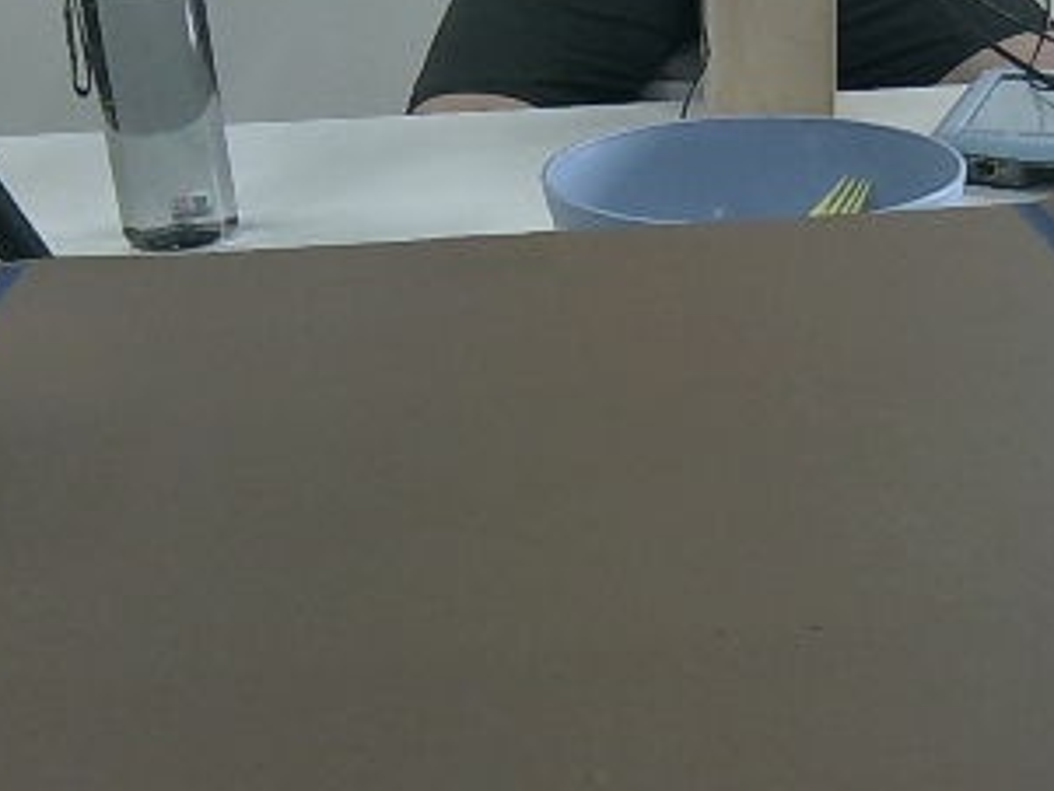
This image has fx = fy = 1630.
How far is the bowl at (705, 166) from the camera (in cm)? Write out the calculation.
Physical size ≈ 19.7 cm
Edge pixels: (543, 179), (959, 156)
Size in the image = sqrt((959 - 543)^2 + (179 - 156)^2) = 417 px
Distance = focal length * physical size / size in the image = 1630 * 19.7 / 417 = 77.0 cm
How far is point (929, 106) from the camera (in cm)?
127.4
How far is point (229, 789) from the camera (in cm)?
32.1
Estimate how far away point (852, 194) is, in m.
0.816
